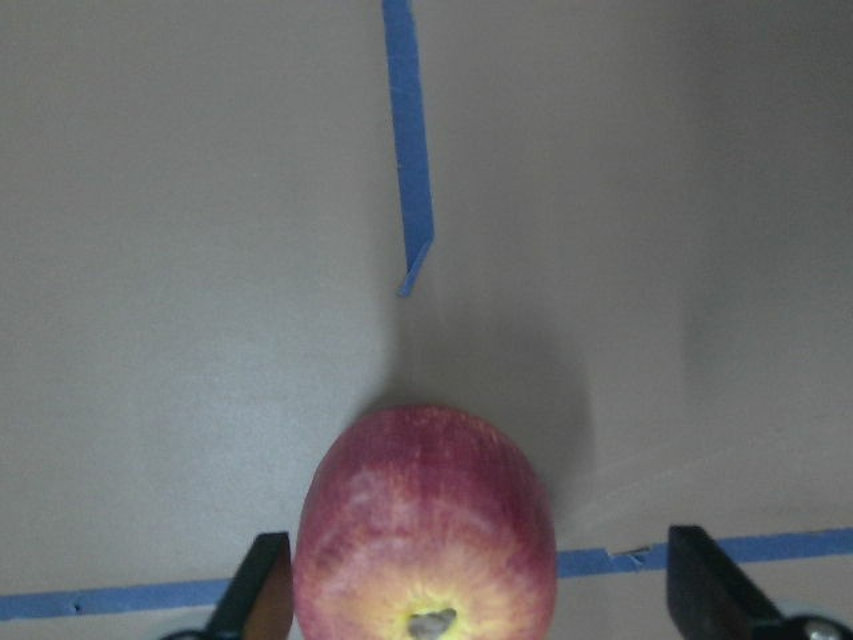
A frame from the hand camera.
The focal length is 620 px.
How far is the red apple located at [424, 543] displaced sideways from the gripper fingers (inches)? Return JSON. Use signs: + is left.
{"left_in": 0.5}
